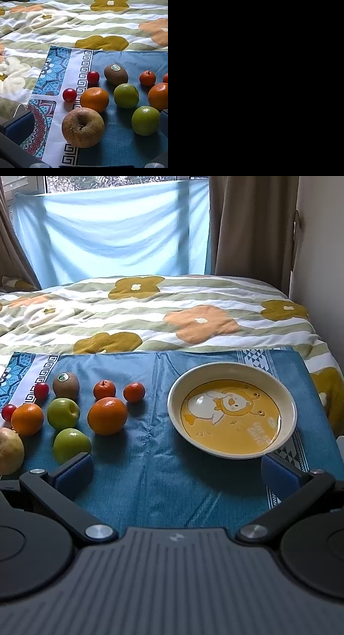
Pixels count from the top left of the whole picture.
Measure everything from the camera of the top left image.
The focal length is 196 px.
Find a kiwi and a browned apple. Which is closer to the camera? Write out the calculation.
Kiwi: pixel (116, 74), depth ≈ 44.5 cm
Browned apple: pixel (83, 127), depth ≈ 31.3 cm
Depths: 31.3 < 44.5
Closer: browned apple
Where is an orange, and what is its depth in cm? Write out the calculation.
Position in the image: (94, 99)
Opposite edges: (82, 94), (108, 103)
Size in pixels = √((108 − 82)² + (103 − 94)²) = 28 px
Actual size ≈ 5.6 cm
Distance = focal length × actual size ÷ size in pixels = 196 × 5.6 ÷ 28 = 39.2 cm
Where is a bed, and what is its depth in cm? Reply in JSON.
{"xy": [100, 22], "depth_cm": 112.2}
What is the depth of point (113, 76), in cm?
44.6
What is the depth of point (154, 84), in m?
0.458
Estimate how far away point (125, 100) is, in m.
0.382
